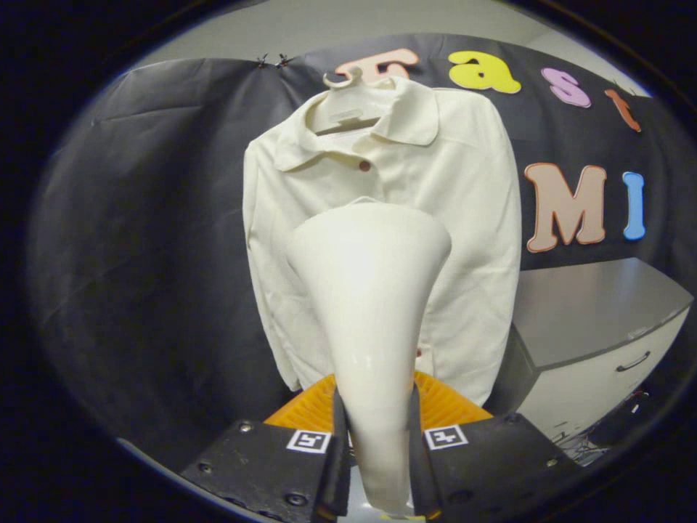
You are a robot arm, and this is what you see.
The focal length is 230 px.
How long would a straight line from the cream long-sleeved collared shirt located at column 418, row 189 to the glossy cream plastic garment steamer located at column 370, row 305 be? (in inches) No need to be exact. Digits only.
8

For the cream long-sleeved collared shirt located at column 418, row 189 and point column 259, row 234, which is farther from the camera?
point column 259, row 234

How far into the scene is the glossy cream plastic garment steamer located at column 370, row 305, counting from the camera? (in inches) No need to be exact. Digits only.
4

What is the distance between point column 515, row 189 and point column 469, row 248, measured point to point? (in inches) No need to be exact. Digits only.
4

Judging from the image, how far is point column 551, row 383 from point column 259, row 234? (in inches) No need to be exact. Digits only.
19

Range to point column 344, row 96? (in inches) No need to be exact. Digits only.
10

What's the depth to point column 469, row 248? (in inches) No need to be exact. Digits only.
10

